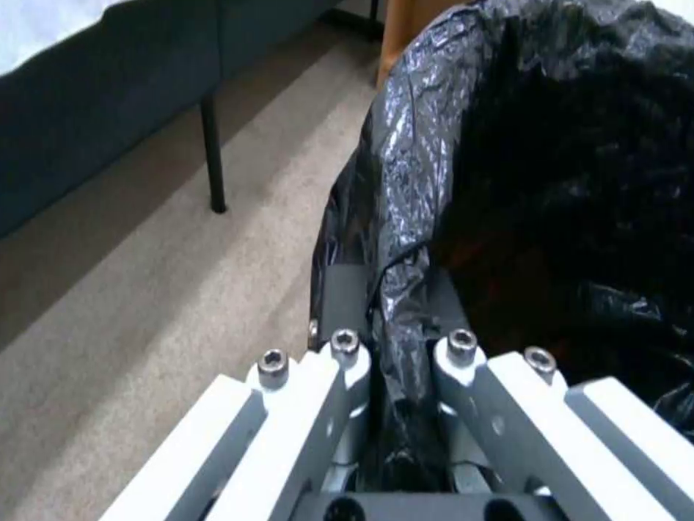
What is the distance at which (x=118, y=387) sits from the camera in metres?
0.457

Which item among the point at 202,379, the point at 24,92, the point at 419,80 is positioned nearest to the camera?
the point at 419,80

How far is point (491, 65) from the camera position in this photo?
0.142 meters

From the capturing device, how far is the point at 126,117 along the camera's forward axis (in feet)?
1.322

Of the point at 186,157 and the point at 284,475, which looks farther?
the point at 186,157

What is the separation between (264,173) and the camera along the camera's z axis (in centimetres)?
78.0

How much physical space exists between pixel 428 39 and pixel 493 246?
107 mm

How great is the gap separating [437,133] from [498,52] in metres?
0.054

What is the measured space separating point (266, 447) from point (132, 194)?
0.733 meters

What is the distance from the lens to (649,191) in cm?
17.7

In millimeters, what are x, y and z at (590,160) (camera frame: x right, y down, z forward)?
(124, -38, 181)

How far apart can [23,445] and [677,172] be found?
60.6 cm

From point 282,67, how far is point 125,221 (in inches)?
25.77

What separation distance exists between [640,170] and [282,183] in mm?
664

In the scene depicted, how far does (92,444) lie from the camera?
16.30 inches

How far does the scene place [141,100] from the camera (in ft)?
1.368

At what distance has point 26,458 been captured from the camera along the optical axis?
39.6 cm

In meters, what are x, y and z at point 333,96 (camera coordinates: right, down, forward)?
(-0.040, -0.360, 1.045)

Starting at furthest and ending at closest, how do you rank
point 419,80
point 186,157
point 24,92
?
point 186,157 → point 24,92 → point 419,80

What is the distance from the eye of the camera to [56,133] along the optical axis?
1.088 ft

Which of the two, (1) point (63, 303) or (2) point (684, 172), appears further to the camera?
(1) point (63, 303)

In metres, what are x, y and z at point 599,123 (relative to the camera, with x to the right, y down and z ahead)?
(0.120, -0.049, 0.168)

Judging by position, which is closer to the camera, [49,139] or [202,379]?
[49,139]
